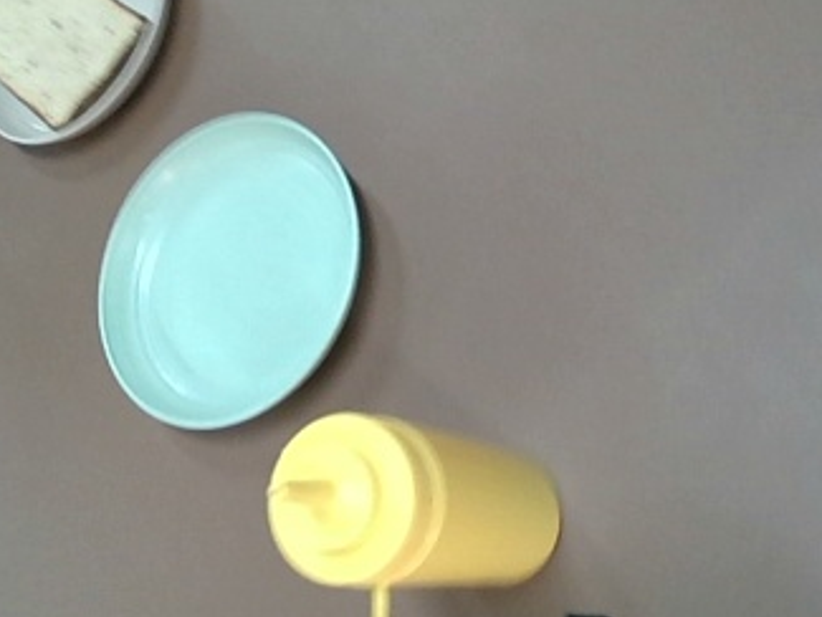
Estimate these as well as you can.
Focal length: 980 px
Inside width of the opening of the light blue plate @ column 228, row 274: 18.6 centimetres
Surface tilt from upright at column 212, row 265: 88 deg
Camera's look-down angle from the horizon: 59 deg
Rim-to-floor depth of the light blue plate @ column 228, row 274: 1.7 centimetres
